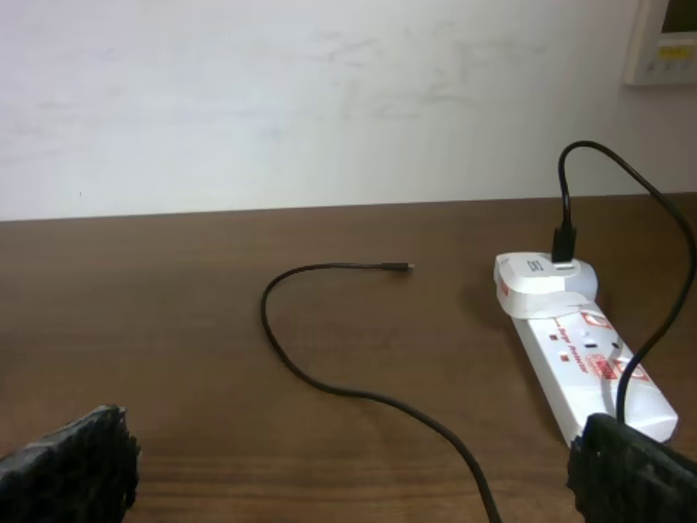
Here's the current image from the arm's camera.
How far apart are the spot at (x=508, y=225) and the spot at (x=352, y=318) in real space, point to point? 9.9 inches
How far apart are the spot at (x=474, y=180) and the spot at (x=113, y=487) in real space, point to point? 22.6 inches
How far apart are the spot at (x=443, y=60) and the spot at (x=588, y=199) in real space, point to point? 10.5 inches
